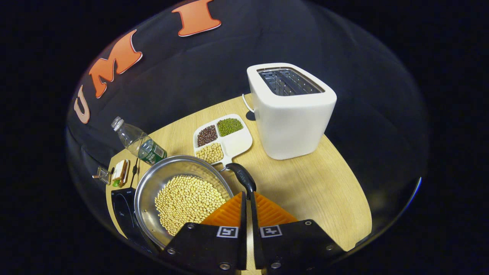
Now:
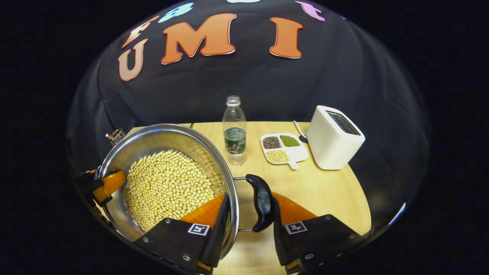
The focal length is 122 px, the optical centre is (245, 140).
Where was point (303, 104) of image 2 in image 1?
hidden
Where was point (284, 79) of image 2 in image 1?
[208, 53]
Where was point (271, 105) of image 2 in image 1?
[209, 87]
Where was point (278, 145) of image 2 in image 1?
[214, 136]
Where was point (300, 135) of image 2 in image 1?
[248, 111]
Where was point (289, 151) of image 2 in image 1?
[225, 142]
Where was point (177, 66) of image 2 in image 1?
[108, 93]
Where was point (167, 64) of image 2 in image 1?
[100, 96]
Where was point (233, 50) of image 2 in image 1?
[141, 55]
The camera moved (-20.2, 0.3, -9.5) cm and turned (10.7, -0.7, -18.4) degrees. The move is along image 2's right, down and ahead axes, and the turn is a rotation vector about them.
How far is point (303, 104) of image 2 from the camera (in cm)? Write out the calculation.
Match in image 1: hidden, so can't triangulate
Depth: about 58.2 cm
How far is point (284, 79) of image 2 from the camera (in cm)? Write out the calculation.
Match in image 1: (208, 53)
Lens distortion: too large to triangulate
Depth: about 48.6 cm
